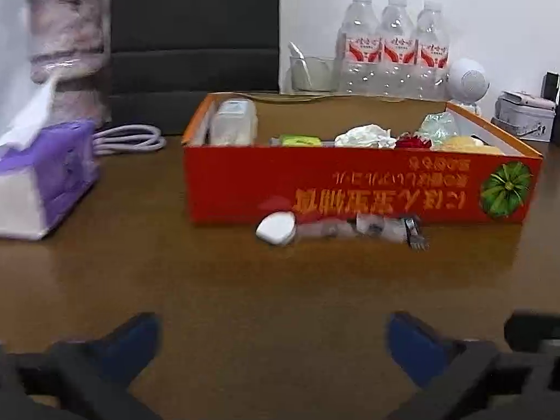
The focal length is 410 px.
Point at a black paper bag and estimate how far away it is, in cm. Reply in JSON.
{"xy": [196, 9], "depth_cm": 51.3}
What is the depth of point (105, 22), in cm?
54.5
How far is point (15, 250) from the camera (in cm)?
29.3
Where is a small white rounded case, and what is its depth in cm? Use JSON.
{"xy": [276, 228], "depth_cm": 31.6}
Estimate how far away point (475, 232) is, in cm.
33.9
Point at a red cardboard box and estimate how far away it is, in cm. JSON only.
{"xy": [359, 191], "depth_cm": 32.9}
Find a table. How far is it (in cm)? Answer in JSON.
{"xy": [277, 288], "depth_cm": 26.7}
